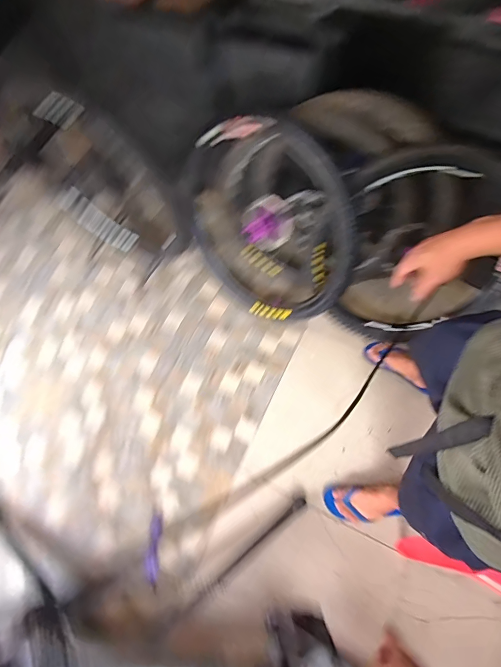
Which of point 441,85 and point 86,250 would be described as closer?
point 441,85

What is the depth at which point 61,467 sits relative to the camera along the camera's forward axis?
135.5 cm

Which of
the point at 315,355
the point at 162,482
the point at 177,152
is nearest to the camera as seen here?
the point at 162,482

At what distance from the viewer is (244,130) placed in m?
1.15

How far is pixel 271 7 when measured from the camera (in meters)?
1.10

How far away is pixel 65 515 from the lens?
1.28 meters

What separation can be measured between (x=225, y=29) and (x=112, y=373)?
1215mm

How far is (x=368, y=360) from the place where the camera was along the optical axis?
1.40 metres

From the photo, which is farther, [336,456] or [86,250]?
[86,250]

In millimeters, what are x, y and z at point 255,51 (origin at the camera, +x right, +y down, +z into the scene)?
(15, -854, 1161)

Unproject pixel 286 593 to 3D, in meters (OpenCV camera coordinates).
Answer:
(0.108, 0.789, 1.167)

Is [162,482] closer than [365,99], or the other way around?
[365,99]

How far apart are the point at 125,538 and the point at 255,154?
4.277 ft

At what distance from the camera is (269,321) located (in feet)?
4.92

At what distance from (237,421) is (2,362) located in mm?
986

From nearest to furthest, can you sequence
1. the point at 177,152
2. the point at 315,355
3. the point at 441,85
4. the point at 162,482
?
1. the point at 441,85
2. the point at 162,482
3. the point at 315,355
4. the point at 177,152

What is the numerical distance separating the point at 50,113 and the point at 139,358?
857 mm

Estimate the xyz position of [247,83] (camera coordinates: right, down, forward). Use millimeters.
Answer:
(-10, -817, 1255)

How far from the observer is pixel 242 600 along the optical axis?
45.70 inches

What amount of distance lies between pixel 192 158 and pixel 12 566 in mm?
1625

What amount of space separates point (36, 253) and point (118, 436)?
3.367 ft

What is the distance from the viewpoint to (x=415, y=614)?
1.11 metres

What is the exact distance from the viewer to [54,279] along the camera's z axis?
1701 millimetres
